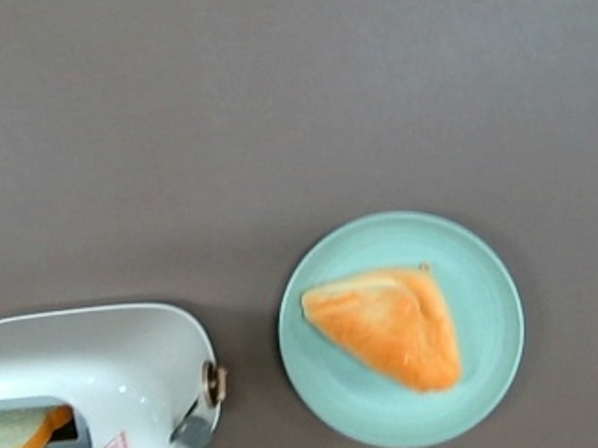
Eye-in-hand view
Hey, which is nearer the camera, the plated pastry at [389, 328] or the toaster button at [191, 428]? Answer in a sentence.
In the comparison between the plated pastry at [389, 328] and the toaster button at [191, 428], the closer to the camera is the toaster button.
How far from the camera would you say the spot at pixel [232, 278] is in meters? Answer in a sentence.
From where the picture was taken, the spot at pixel [232, 278] is about 0.614 meters away.
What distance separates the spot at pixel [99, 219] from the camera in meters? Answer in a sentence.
The spot at pixel [99, 219] lies at roughly 0.619 meters from the camera.
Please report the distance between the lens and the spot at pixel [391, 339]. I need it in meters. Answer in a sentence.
The range from the camera to the spot at pixel [391, 339] is 0.560 meters.
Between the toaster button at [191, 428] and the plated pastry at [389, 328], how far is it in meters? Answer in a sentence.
The toaster button at [191, 428] lies at a distance from the plated pastry at [389, 328] of about 0.174 meters.
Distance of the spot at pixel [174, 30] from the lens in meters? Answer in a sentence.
The camera depth at the spot at pixel [174, 30] is 0.591 meters.
